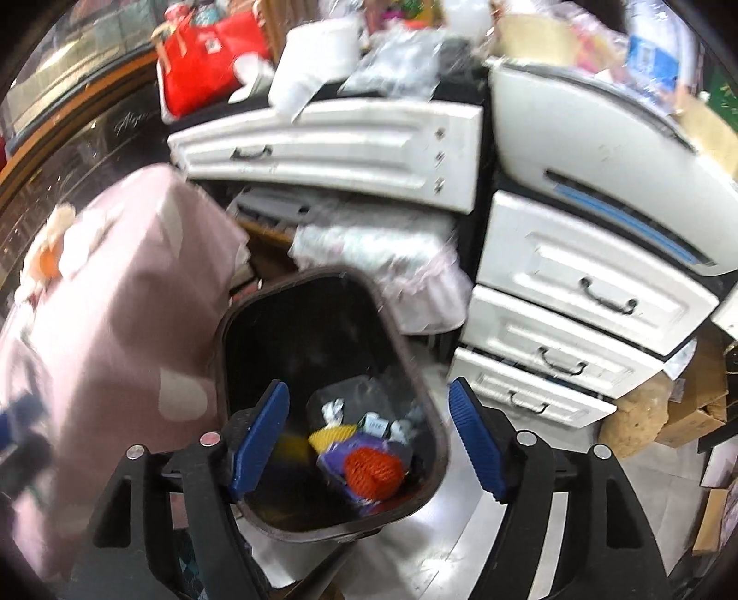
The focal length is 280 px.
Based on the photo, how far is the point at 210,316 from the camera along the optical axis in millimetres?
295

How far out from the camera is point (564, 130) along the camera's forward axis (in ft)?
0.59

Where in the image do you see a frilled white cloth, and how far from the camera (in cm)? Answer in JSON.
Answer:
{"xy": [378, 249], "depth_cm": 45.5}

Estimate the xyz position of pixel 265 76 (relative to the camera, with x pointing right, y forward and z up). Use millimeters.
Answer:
(-185, 345, 409)

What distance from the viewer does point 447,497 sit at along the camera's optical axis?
0.59m

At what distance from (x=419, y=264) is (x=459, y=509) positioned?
609mm

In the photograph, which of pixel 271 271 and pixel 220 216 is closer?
pixel 220 216

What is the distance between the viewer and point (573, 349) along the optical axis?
41.3 cm

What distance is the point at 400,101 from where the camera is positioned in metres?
0.26

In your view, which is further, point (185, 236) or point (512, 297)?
point (512, 297)

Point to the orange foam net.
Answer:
(374,471)

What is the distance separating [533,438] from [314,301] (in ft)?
1.11

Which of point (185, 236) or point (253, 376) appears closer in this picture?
point (185, 236)

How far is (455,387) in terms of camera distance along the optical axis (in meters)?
0.11

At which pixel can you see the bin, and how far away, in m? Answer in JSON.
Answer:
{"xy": [401, 356], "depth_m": 0.268}

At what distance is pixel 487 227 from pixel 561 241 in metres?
0.11

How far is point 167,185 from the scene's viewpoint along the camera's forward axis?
0.24 m

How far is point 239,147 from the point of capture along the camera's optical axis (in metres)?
0.44

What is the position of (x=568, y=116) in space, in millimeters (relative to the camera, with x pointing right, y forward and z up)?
(181, 165, 178)

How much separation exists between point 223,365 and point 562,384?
2.017ft
